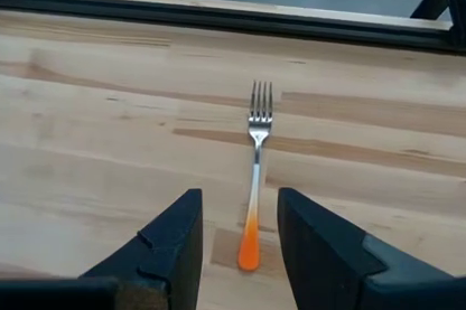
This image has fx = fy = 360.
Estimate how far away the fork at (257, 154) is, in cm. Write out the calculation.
Physical size ~ 21.5 cm
Edges: (249, 271), (263, 81)
Apparent size = sqrt((263 - 249)**2 + (271 - 81)**2) = 191 px
Depth = focal length * physical size / apparent size = 360 * 21.5 / 191 = 40.5 cm
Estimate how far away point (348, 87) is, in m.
0.420
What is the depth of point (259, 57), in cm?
44.3
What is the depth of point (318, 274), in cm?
7.6
